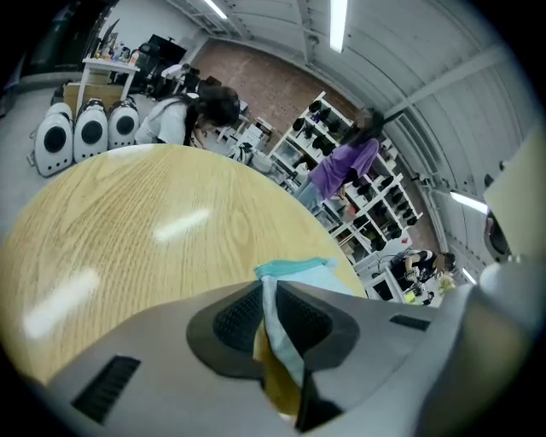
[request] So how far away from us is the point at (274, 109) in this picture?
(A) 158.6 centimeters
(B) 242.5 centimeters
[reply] (B)
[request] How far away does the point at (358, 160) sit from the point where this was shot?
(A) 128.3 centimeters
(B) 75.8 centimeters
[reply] (B)
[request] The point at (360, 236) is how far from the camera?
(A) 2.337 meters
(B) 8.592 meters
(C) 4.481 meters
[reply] (A)
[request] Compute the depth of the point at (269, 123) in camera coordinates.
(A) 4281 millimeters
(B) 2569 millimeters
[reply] (B)
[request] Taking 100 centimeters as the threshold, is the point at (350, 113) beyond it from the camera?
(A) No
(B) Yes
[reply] (B)
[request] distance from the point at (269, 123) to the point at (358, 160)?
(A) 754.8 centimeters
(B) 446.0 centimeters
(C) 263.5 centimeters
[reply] (C)
